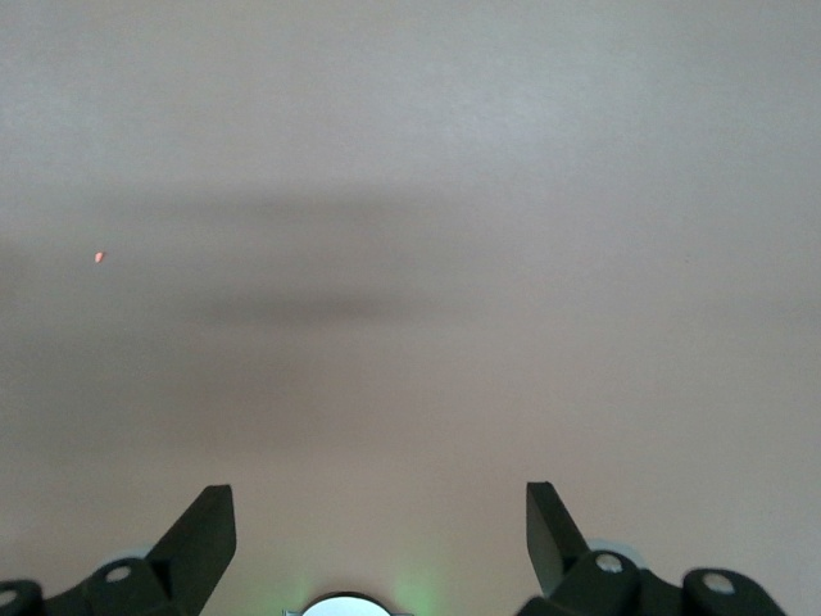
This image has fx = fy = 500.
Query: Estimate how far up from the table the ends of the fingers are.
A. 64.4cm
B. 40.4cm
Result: B
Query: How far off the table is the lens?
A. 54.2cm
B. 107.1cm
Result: A
